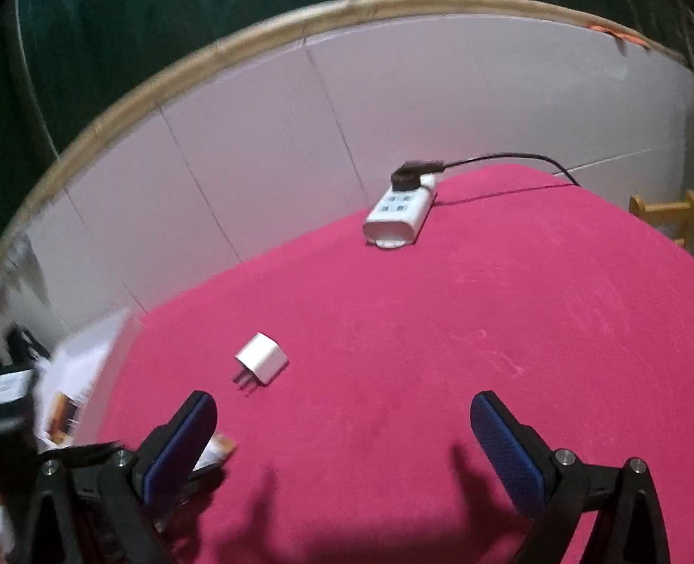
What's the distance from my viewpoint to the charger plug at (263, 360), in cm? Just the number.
21.4
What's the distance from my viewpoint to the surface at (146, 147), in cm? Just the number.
29.8
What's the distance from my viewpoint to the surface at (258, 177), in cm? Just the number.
35.7
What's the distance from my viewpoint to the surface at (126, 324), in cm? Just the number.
33.9
